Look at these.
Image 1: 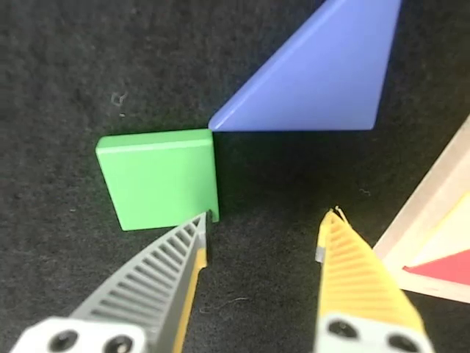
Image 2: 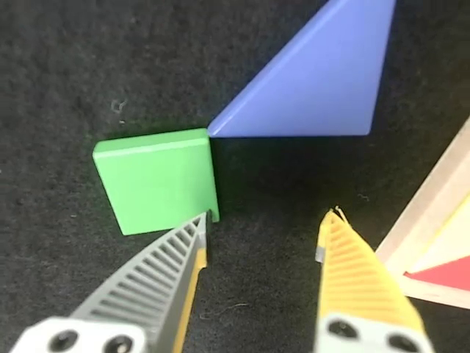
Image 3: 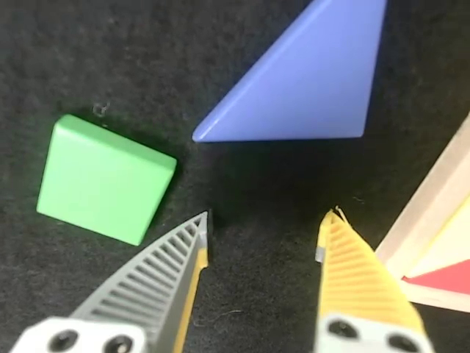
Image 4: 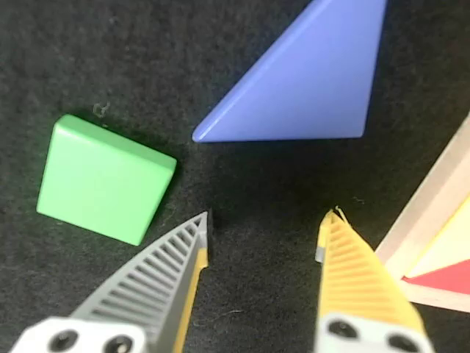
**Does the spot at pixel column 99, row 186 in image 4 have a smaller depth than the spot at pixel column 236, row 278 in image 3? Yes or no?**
Yes.

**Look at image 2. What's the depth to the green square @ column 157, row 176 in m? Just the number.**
0.108

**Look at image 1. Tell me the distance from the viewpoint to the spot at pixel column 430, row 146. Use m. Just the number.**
0.108

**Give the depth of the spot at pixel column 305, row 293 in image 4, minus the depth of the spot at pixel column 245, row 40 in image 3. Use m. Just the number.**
0.054

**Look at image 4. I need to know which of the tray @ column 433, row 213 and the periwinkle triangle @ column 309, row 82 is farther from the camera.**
tray

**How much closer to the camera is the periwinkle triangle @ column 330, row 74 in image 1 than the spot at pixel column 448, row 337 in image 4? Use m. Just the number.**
0.068

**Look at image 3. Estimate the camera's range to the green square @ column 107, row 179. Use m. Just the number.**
0.102

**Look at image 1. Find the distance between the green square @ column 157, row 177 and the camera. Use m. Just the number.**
0.108

